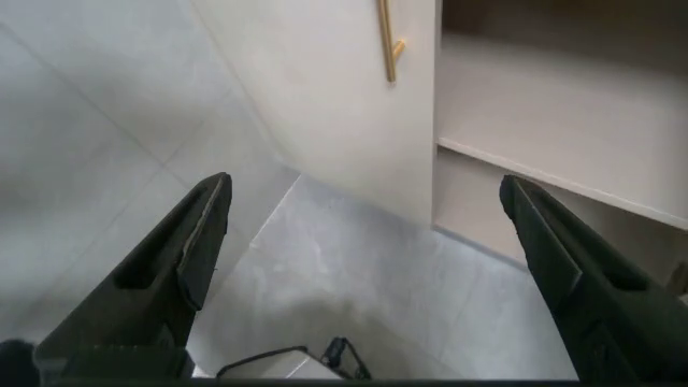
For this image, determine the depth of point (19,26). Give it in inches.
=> 16.7 inches
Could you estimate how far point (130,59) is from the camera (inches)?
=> 20.9 inches
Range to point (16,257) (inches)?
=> 21.3 inches
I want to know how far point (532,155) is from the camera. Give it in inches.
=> 18.9 inches
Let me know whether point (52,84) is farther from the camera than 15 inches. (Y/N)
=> Y
